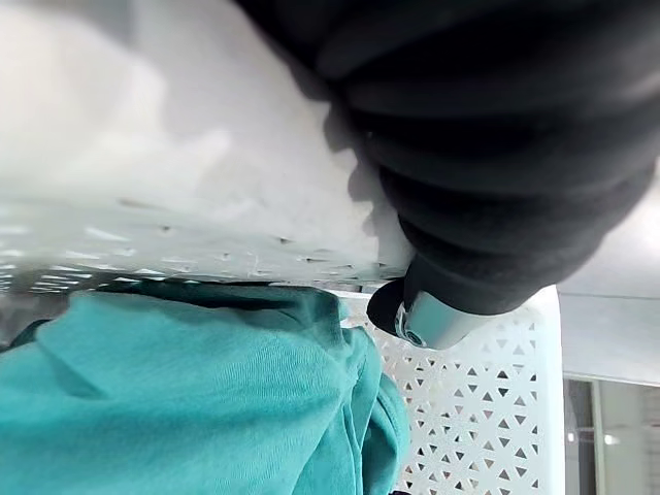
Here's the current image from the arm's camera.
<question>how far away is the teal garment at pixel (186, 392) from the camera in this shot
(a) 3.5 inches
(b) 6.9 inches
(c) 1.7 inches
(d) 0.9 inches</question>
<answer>(a) 3.5 inches</answer>
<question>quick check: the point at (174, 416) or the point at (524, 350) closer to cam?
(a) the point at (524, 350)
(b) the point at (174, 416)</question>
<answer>(b) the point at (174, 416)</answer>
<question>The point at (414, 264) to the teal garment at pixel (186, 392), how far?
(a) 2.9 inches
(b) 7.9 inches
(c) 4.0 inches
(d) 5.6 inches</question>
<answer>(a) 2.9 inches</answer>
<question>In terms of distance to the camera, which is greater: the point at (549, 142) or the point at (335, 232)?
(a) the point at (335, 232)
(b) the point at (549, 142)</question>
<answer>(a) the point at (335, 232)</answer>
